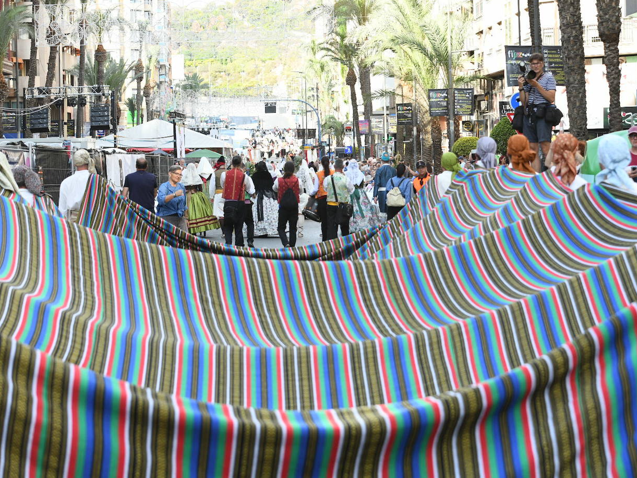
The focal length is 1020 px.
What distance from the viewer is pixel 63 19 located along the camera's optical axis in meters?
36.0

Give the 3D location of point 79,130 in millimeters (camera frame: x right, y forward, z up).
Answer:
(-12621, 53776, 5734)

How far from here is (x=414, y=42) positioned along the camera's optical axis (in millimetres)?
43254

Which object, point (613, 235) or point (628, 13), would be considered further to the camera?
point (628, 13)

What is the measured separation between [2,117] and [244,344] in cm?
4590

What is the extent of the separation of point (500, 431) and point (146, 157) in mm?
28527

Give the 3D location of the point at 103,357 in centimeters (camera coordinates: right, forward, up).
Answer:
(-74, 353, -41)

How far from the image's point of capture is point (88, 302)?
13.9 feet

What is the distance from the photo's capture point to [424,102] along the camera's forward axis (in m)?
48.5

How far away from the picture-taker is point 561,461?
2857 millimetres

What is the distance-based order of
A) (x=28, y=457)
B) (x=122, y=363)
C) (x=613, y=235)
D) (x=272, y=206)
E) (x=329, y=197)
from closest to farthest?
(x=28, y=457), (x=122, y=363), (x=613, y=235), (x=329, y=197), (x=272, y=206)

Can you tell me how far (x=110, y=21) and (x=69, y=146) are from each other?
27.1 feet

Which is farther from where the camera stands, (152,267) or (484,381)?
(152,267)

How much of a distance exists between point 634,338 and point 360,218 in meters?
13.8

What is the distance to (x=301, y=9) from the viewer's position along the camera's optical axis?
2289 inches

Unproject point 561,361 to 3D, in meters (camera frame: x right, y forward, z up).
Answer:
(0.69, 2.87, -0.35)

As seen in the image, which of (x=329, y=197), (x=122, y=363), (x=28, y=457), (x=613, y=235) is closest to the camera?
(x=28, y=457)

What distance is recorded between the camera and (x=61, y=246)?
4.79 meters

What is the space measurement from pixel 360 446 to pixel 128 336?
4.27ft

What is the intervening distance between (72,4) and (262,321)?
51979 mm

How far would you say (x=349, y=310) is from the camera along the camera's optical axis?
478 cm

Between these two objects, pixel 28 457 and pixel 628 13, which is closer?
pixel 28 457

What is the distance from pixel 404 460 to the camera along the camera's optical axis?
112 inches
